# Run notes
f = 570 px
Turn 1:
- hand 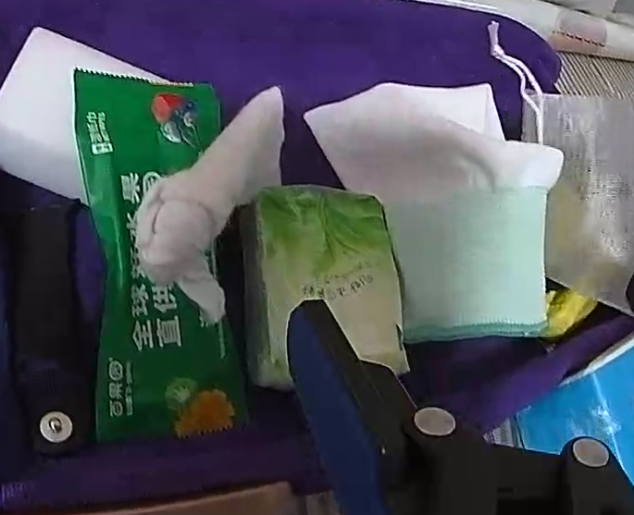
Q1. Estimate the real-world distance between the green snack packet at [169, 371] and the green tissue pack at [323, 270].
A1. 7 cm

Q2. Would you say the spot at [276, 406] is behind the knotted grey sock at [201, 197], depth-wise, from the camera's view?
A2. yes

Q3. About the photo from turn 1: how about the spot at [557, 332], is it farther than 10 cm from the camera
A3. yes

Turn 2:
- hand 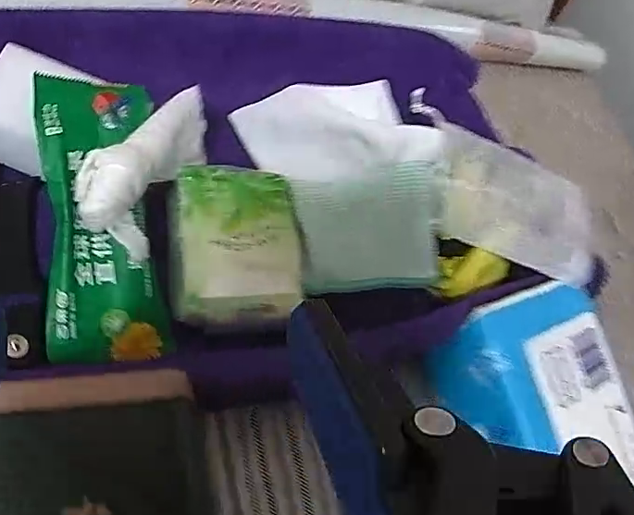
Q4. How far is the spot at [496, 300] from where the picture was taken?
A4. 26 cm

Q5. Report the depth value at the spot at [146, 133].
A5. 23 cm

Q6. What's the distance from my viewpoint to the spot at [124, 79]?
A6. 29 cm

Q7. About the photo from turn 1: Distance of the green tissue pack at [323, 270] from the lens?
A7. 21 cm

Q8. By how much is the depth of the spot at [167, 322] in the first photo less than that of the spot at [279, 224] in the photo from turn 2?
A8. 8 cm

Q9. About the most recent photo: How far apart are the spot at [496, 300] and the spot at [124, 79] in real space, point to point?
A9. 23 cm

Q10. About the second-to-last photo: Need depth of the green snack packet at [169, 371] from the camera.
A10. 18 cm

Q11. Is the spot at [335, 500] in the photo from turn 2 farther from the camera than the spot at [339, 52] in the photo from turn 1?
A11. no

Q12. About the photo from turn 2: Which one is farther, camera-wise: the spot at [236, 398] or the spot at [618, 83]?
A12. the spot at [618, 83]

